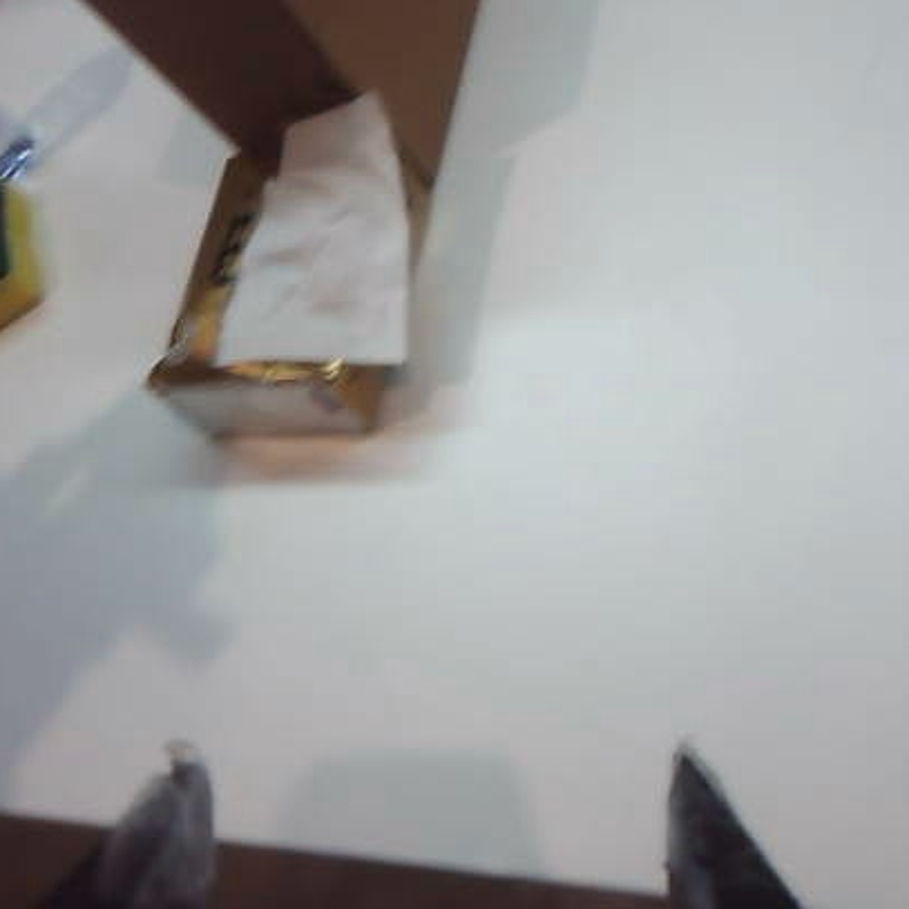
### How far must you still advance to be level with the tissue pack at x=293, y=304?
345mm

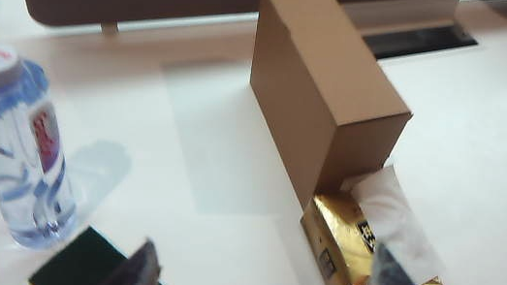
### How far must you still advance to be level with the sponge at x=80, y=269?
214mm

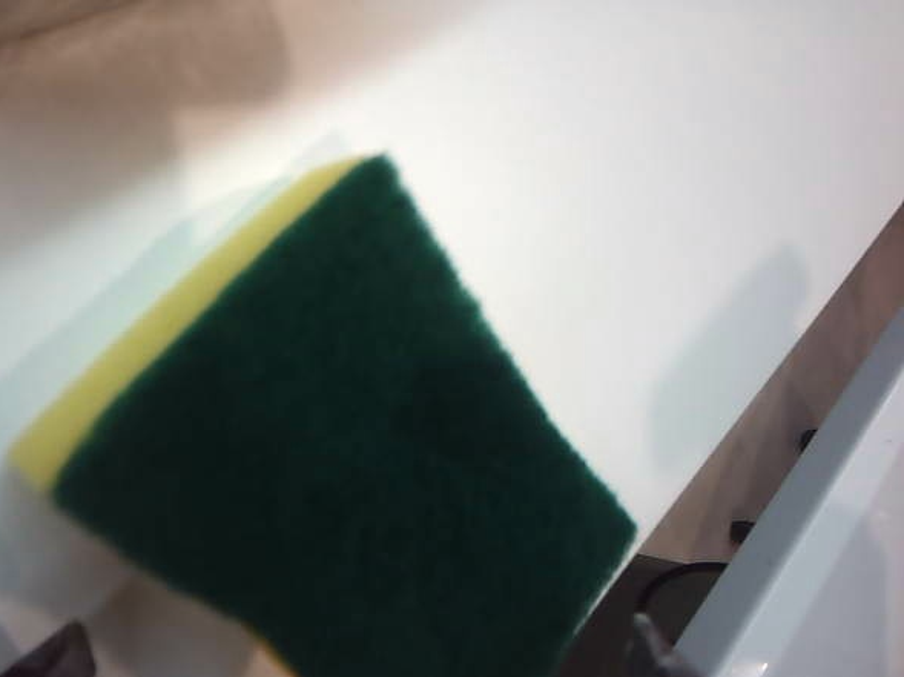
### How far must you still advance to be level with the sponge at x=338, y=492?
22mm

